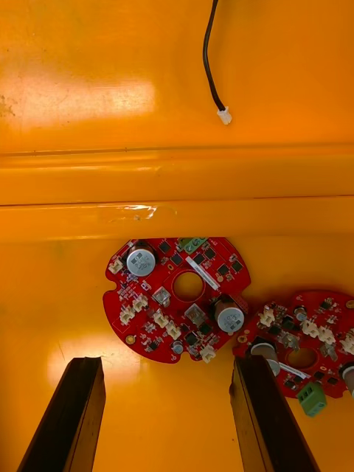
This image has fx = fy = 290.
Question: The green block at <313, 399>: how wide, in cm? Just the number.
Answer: 1.7

